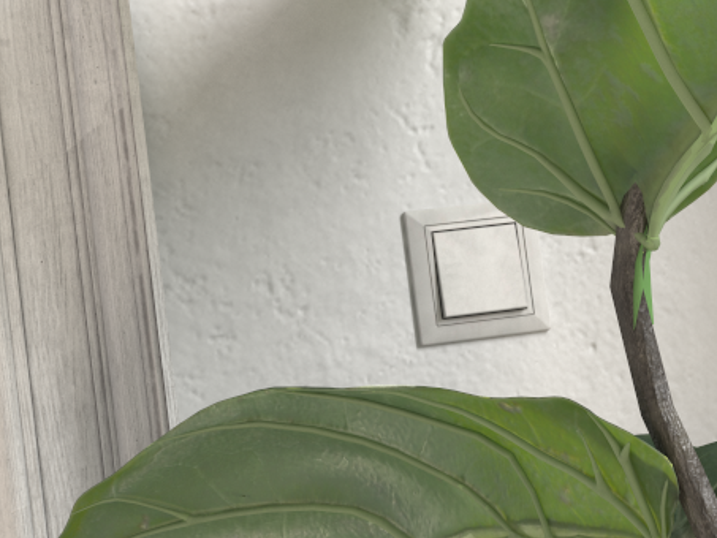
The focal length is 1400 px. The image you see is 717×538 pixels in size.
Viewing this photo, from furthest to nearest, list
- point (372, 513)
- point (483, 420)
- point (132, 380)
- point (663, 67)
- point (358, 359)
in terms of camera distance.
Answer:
point (358, 359) → point (132, 380) → point (372, 513) → point (483, 420) → point (663, 67)

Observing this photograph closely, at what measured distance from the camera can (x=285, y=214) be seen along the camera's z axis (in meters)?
0.82

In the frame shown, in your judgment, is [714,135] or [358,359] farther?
[358,359]

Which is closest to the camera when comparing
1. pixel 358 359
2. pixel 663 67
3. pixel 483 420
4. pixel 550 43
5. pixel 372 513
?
pixel 663 67

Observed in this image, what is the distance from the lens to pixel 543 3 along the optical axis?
45 cm

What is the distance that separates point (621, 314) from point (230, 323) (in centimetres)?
38

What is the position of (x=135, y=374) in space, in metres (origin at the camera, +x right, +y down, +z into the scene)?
(-0.12, 0.06, 0.77)

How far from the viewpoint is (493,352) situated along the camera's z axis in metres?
0.84

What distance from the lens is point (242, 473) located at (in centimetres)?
59

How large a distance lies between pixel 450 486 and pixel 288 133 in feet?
1.10

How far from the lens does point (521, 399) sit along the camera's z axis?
49 cm

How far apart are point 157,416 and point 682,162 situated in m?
0.40

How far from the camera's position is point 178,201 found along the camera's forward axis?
810 mm

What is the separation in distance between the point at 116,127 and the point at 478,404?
342mm

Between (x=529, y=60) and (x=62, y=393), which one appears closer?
(x=529, y=60)

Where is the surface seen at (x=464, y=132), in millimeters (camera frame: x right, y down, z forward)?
(37, -48, 491)

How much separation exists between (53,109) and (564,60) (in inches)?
16.3

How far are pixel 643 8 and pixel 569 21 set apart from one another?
0.03 meters

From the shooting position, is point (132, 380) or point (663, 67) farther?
point (132, 380)

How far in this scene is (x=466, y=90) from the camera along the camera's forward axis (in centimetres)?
48

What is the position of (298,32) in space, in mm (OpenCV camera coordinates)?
(-36, -140, 831)

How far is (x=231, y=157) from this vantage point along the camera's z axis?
818mm

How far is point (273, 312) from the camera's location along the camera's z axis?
2.68 feet
